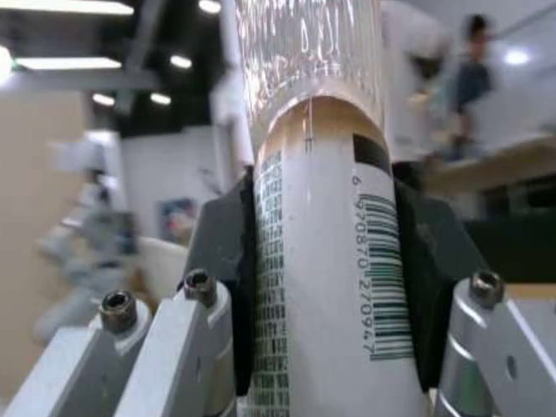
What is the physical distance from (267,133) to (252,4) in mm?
32

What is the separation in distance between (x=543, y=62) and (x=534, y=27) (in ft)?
0.799

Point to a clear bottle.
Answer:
[323,303]

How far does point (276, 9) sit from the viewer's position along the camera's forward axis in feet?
0.408

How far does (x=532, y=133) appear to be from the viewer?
6.578ft

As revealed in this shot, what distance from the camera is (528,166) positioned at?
2.152 m

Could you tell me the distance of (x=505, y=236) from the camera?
1162 millimetres

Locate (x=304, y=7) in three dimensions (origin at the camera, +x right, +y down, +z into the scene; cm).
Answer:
(0.8, -4.6, 12.3)

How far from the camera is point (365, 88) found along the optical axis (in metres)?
0.124

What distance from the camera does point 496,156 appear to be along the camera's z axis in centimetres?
210.8

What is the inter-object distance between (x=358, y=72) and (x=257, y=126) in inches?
1.31

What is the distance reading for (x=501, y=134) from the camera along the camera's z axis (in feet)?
6.925

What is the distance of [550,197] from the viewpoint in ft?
7.203

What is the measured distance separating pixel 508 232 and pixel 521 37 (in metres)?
3.083

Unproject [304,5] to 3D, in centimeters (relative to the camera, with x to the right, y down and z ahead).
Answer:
(0.8, -4.7, 12.3)
